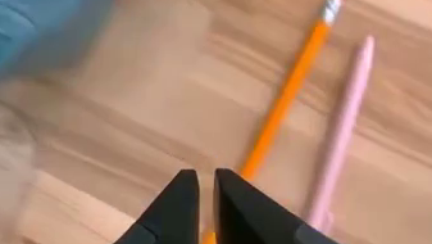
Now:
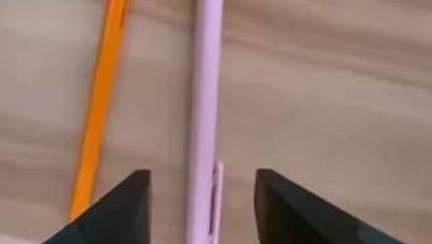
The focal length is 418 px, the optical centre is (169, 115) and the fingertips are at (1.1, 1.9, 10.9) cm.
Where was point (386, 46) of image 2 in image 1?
out of view
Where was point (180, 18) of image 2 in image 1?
[325, 109]
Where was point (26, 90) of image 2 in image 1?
[208, 133]
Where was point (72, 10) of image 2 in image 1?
[254, 88]
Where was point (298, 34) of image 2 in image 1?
[406, 138]
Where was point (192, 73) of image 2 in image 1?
[326, 148]
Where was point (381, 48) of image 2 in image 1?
out of view
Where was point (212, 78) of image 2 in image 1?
[340, 154]
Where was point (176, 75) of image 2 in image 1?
[313, 146]
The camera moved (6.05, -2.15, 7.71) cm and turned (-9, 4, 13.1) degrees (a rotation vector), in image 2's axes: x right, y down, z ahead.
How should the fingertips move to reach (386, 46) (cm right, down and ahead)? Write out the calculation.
In image 1: out of view, so can't triangulate
Depth by eye ~ 15.3 cm
Right of the camera = (x - centre x) * depth / focal length = (386 - 169) * 15.3 / 418 = 7.9 cm
Down from the camera = (y - centre y) * depth / focal length = (46 - 115) * 15.3 / 418 = -2.5 cm
From the fingertips = (right, down, depth) - fingertips = (7.9, -2.5, 15.3) - (1.1, 1.9, 10.9) = (6.8, -4.4, 4.4) cm
Would closing now pinch that exact spot? no
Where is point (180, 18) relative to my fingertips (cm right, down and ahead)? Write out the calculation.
In image 1: (325, 109)
Lens distortion: small
With the camera's turn undone = (325, 109) rotated by (9, -4, -13.1) degrees = (283, 12)
Disparity in x = 283 - 180 = 103 px
Pixels from centre = 283 - 169 = 114 px
Depth = (focal length * move right - pixels from centre * move ahead) / disparity = (418 * 6.05 - 114 * 7.71) / 103 = (2528.9 - 878.94) / 103 = 1649.96 / 103 = 16.0 cm
Right of the camera = (x - centre x) * depth / focal length = (180 - 169) * 16.0 / 418 = 0.4 cm
Down from the camera = (y - centre y) * depth / focal length = (18 - 115) * 16.0 / 418 = -3.7 cm
From the fingertips = (right, down, depth) - fingertips = (0.4, -3.7, 16.0) - (1.1, 1.9, 10.9) = (-0.7, -5.6, 5.1) cm
Would closing now pinch that exact spot? no
